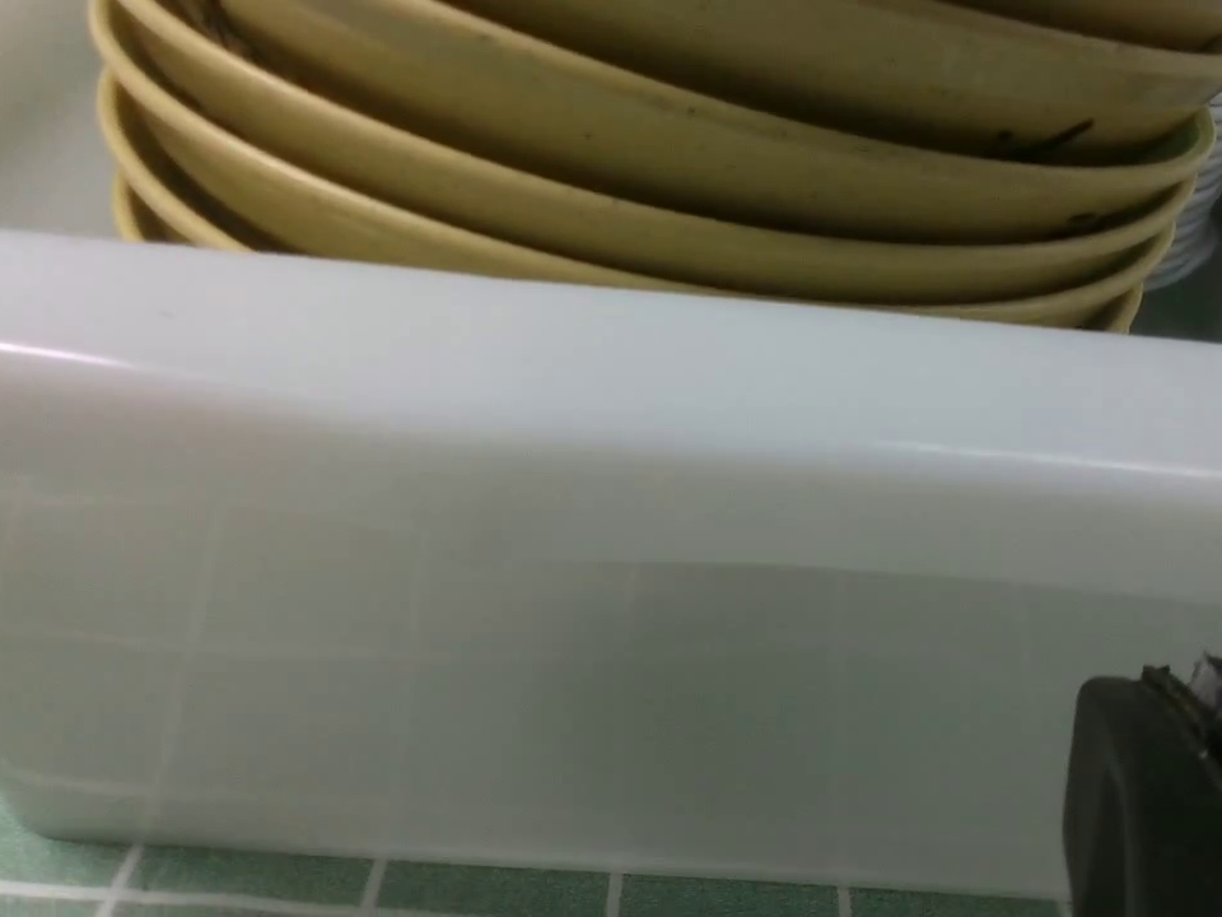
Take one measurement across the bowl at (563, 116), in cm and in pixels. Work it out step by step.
True size ≈ 13.0 cm
Edge pixels: (293, 69), (1162, 194)
Size in pixels = √((1162 - 293)² + (194 - 69)²) = 878 px
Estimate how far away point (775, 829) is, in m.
0.20
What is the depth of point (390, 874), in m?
0.21
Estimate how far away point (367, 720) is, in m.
0.17
